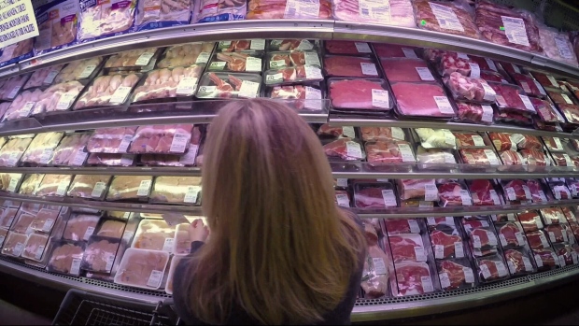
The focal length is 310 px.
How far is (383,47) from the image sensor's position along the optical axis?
2.39 metres

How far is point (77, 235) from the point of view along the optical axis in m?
2.38

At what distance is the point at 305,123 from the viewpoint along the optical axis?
107 centimetres

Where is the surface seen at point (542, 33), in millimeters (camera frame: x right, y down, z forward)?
(1825, -938, 2270)

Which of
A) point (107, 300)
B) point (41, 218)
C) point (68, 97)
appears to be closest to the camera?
point (107, 300)

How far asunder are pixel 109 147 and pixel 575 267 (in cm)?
390

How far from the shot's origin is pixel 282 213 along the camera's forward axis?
98 cm

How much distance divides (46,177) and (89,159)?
771mm

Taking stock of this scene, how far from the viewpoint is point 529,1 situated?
8.24 feet

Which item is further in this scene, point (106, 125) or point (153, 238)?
point (153, 238)

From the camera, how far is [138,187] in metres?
2.22

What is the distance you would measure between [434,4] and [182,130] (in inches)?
71.8

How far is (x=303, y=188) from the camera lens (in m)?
0.99

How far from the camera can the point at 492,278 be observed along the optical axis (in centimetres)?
226

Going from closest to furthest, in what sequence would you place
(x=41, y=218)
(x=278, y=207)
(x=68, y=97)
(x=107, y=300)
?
(x=278, y=207)
(x=107, y=300)
(x=68, y=97)
(x=41, y=218)

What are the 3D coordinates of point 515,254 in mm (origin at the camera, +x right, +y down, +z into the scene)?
(1761, 715, 2453)

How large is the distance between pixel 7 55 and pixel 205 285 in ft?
7.98

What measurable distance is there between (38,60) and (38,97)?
1.50 feet

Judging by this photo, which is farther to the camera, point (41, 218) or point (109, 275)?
point (41, 218)

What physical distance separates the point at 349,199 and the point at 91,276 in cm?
188

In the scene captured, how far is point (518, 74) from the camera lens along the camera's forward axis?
8.32ft

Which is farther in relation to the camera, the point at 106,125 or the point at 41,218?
the point at 41,218

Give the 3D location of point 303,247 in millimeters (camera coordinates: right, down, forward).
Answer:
(44, 273, 1021)
